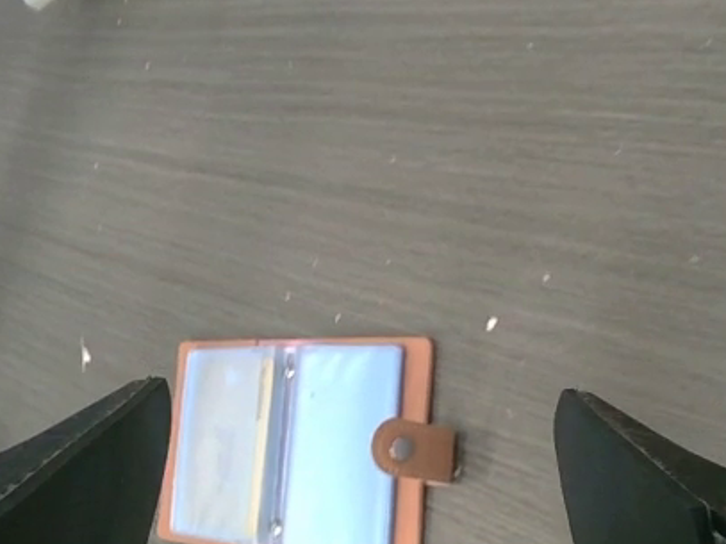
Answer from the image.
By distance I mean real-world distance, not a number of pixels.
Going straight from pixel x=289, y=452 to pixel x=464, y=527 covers 92 millimeters.
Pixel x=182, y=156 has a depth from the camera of 460 millimeters.
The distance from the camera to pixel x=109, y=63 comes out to 528 millimeters.
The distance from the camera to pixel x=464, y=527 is 303 millimeters.
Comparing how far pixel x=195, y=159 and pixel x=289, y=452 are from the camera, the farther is pixel x=195, y=159.
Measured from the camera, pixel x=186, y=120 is 465 millimeters away.
